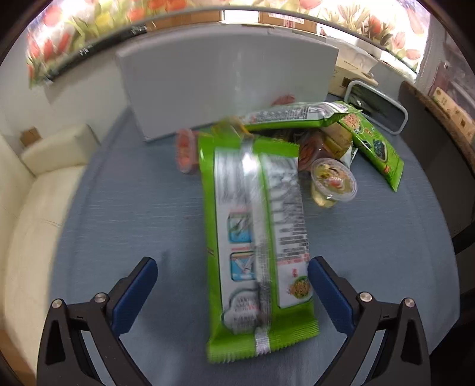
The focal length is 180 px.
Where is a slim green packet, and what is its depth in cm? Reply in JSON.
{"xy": [234, 248], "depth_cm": 10.2}
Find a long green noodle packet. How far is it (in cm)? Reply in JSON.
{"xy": [315, 114], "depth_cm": 12.6}
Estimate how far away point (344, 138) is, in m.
0.160
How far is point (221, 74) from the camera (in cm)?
16.4
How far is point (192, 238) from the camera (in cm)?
13.2
